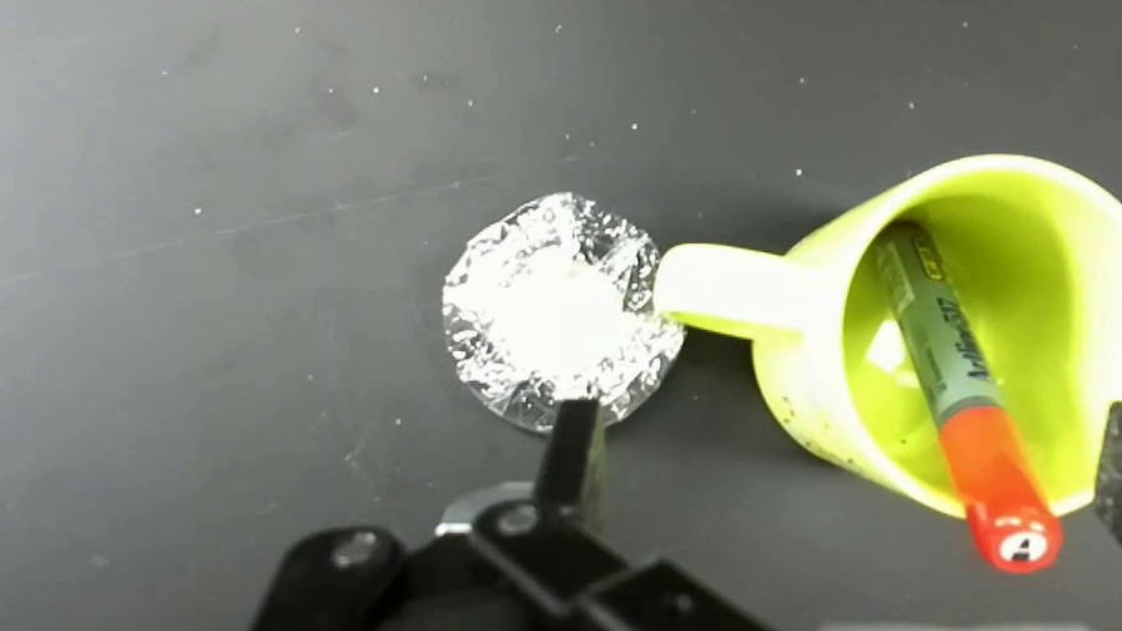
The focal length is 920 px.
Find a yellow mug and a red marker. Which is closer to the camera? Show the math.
Yellow mug: at (1043, 296), depth ≈ 25.3 cm
Red marker: at (956, 384), depth ≈ 21.9 cm
Depths: 21.9 < 25.3
Closer to the camera: red marker
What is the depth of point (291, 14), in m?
0.287
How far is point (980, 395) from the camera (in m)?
0.214
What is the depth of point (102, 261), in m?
0.279
